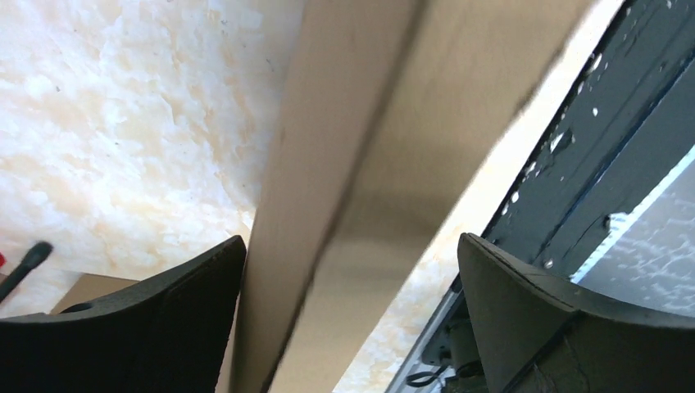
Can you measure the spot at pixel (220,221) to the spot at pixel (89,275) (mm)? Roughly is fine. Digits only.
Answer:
199
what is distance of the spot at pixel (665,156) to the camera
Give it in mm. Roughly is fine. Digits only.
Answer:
297
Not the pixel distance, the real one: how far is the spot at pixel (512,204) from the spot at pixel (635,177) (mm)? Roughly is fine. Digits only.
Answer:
104
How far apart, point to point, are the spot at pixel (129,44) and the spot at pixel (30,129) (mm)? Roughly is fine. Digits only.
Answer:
135
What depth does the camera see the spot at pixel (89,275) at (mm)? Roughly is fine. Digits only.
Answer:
420
